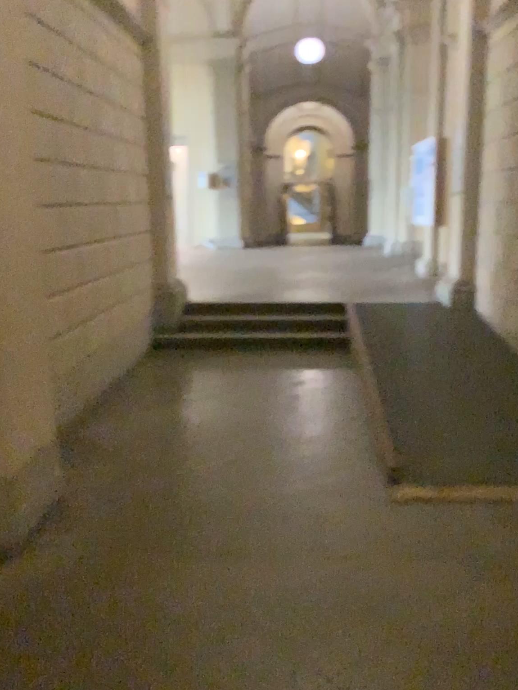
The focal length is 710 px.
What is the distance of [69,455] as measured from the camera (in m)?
4.31

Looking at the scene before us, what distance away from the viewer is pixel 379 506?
352 centimetres

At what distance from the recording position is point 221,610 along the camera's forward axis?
2.66 m

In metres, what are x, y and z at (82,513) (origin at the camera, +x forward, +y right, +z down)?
(3.52, -0.87, 0.83)

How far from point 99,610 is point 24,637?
0.27 m

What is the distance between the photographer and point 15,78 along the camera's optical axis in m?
3.39

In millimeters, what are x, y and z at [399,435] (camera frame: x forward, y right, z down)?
(4375, 878, 563)

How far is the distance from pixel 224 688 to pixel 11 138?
2.53 meters

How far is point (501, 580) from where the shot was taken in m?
2.80

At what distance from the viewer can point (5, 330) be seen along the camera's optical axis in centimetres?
312

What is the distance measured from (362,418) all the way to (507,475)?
4.10ft

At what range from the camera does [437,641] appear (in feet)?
7.98

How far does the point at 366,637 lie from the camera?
2.47 m

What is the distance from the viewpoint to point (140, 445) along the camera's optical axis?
4473 mm

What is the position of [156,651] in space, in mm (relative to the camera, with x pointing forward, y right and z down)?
(2424, -345, 1039)

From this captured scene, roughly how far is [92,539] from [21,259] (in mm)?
1326

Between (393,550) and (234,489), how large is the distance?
1000 millimetres
